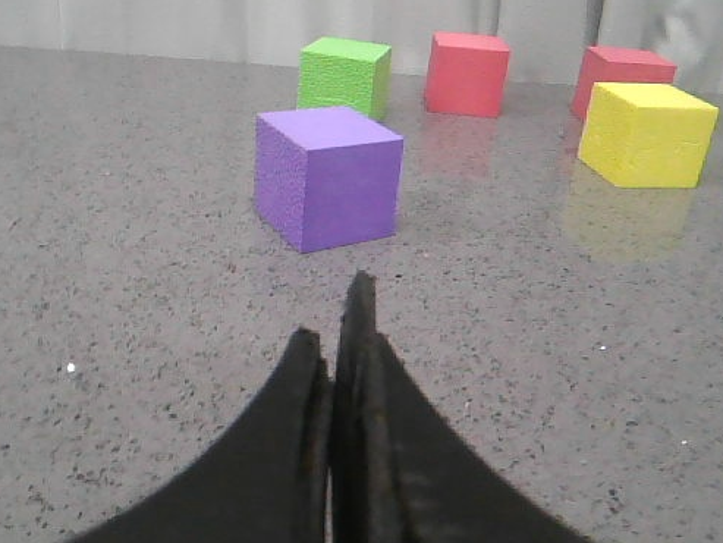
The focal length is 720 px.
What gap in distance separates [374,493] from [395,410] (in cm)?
1.4

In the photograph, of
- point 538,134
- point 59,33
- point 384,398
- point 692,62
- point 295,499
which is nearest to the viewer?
point 295,499

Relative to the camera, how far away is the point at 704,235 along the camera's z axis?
1.471 feet

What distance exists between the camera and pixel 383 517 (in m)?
0.071

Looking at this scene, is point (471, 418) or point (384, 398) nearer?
point (384, 398)

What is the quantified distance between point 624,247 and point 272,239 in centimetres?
20.4

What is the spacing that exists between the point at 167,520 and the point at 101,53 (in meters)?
0.732

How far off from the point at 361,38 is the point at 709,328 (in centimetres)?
49.1

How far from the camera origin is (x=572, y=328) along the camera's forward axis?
0.341 m

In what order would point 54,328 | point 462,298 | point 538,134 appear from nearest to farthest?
point 54,328, point 462,298, point 538,134

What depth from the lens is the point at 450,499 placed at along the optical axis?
69mm

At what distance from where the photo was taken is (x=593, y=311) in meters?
0.357

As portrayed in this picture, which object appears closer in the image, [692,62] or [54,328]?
[54,328]

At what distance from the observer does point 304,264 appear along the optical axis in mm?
368

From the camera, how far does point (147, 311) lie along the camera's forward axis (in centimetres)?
31.8

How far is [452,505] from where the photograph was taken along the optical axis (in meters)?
0.069

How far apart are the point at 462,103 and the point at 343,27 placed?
176mm

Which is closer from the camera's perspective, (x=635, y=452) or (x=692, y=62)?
(x=635, y=452)

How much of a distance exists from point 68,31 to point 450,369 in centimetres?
58.7

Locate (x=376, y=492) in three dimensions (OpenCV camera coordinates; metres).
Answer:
(0.001, 0.022, 0.075)

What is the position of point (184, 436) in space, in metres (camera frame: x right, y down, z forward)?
(-0.062, 0.057, 0.255)

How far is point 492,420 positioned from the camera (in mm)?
278

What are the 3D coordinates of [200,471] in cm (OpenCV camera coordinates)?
(-1.6, 2.0, 7.3)
